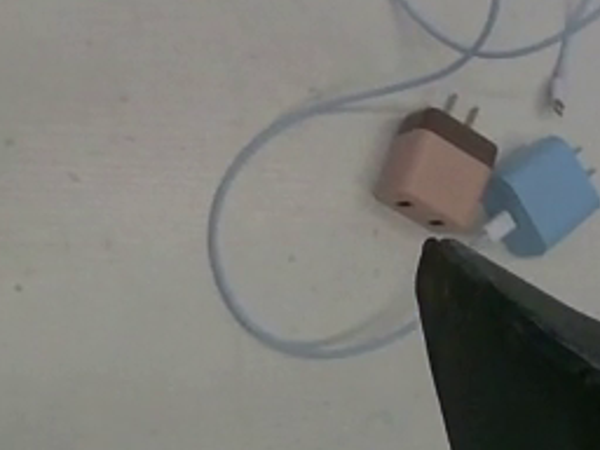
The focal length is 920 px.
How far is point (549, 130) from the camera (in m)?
0.46
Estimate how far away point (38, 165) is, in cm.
37.1
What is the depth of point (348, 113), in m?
0.42
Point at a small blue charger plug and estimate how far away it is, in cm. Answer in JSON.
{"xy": [540, 195], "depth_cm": 41.8}
